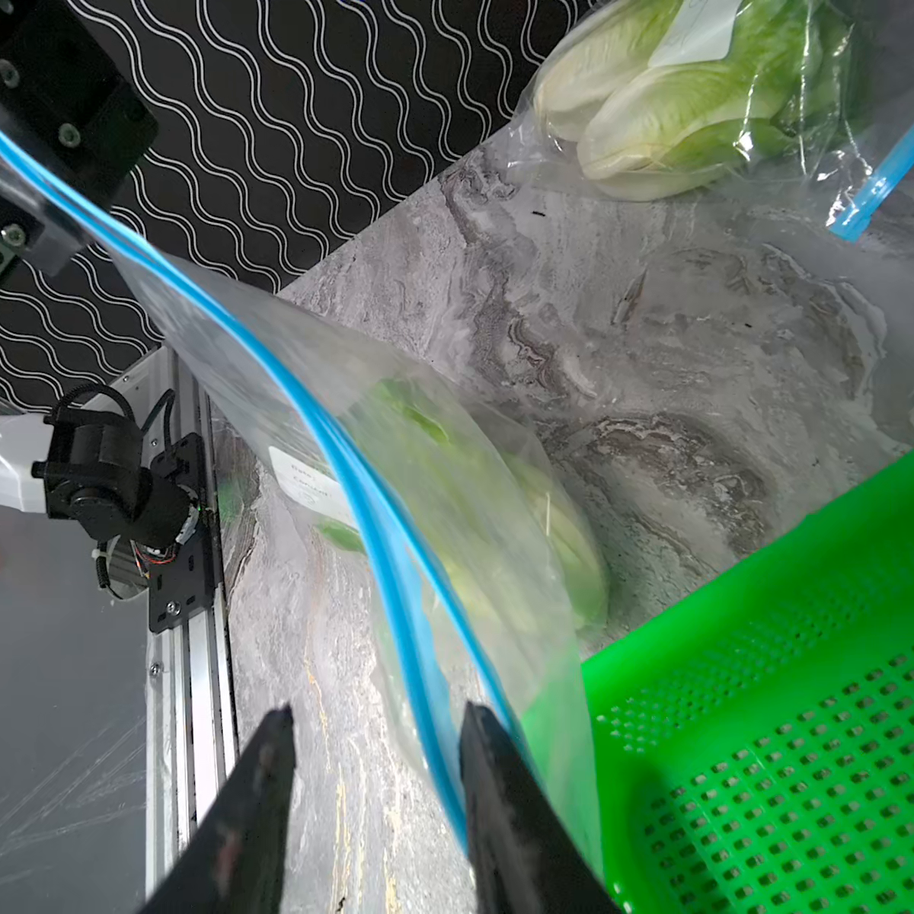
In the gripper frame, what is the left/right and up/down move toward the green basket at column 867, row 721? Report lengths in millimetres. You'd move 227mm right and 126mm down.
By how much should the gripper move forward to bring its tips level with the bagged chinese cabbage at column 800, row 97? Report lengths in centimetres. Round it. About 30cm along the axis.
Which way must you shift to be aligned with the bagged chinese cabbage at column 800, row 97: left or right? For the bagged chinese cabbage at column 800, row 97, it's right.
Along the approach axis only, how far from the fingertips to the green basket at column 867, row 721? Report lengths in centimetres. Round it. 10cm in the pointing direction.
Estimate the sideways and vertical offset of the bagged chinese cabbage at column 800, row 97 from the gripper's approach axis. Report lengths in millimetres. It's 247mm right and 126mm up.
